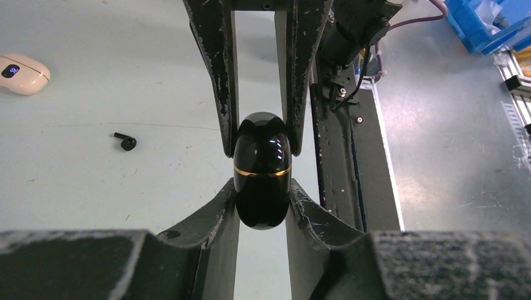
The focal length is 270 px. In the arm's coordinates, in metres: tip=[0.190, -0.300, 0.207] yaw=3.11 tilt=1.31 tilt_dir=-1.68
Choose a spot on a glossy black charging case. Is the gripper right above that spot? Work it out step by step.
Glossy black charging case: at (262, 170)
Where the gripper would land: (264, 184)
Gap right in the image: about -0.014 m
Gap up in the image: about -0.010 m, ignoring height (the point only appears above the landing spot because of the viewpoint)
Image right, in the arm's axes = (cos(yaw), sin(yaw)) = (cos(3.11), sin(3.11)) = (-1.000, 0.032)
Image up, in the arm's axes = (-sin(yaw), cos(yaw)) = (-0.032, -1.000)
Move = gap right * image right + gap up * image up = -0.014 * (-1.000, 0.032) + (-0.010) * (-0.032, -1.000) = (0.014, 0.010) m
Goal = tip + move = (0.190, -0.300) + (0.014, 0.010) = (0.204, -0.290) m
Length of the move = sqrt(0.014^2 + 0.010^2) = 0.017 m
Lined up (within 0.02 m)? 0.017 < 0.02, so yes
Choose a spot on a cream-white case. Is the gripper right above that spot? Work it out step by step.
Cream-white case: at (22, 64)
Where the gripper would land: (264, 184)
Gap right in the image: about -0.248 m
Gap up in the image: about 0.179 m
Image right, in the arm's axes = (cos(yaw), sin(yaw)) = (cos(3.11), sin(3.11)) = (-1.000, 0.032)
Image up, in the arm's axes = (-sin(yaw), cos(yaw)) = (-0.032, -1.000)
Move = gap right * image right + gap up * image up = -0.248 * (-1.000, 0.032) + 0.179 * (-0.032, -1.000) = (0.242, -0.187) m
Goal = tip + move = (0.190, -0.300) + (0.242, -0.187) = (0.432, -0.487) m
Length of the move = sqrt(0.242^2 + (-0.187)^2) = 0.306 m
Lined up (within 0.02 m)? 0.306 >= 0.02, so no
